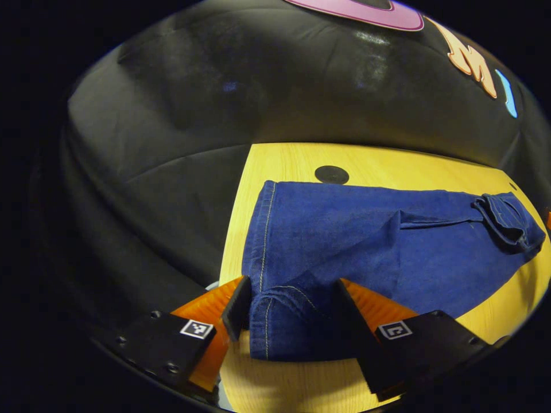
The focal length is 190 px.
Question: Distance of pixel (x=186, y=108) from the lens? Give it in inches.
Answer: 10.2 inches

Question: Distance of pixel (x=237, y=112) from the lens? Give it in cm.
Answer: 28.6 centimetres

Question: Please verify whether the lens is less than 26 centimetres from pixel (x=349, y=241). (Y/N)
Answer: Y

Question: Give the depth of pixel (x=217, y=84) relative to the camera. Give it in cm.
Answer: 23.3 centimetres

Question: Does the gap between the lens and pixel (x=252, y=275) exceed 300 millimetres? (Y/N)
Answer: N

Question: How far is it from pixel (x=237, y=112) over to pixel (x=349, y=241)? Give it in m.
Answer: 0.298 metres

